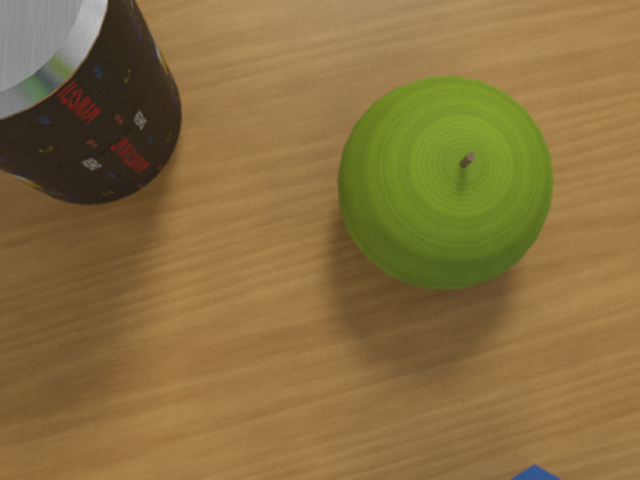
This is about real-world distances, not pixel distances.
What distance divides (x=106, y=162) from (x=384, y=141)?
0.084m

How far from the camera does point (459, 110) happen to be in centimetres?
23.6

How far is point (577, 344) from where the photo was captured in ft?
0.954

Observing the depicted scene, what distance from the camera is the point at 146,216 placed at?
11.47 inches

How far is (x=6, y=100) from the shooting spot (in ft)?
0.566

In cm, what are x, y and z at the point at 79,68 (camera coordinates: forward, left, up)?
(17.7, 5.4, 3.8)

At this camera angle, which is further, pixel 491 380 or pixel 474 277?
pixel 491 380

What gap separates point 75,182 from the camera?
24.6cm

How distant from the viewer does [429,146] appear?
23.2 cm

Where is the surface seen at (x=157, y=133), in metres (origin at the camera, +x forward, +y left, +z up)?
(0.259, 0.053, 0.035)

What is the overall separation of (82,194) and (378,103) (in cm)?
10.3

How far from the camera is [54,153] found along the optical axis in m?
0.210

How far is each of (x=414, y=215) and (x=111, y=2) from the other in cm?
10.3

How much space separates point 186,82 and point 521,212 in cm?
13.6

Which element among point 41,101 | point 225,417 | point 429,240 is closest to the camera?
point 41,101

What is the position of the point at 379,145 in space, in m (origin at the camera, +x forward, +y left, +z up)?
(0.239, -0.018, 0.029)

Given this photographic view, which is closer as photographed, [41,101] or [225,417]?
[41,101]

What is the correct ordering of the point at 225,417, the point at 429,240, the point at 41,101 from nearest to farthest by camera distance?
the point at 41,101 < the point at 429,240 < the point at 225,417

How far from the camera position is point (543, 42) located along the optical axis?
303 mm

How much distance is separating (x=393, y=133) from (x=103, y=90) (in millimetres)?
86

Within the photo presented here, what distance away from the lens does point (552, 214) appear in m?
0.296

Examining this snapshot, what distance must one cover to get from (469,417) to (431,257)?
3.10 inches
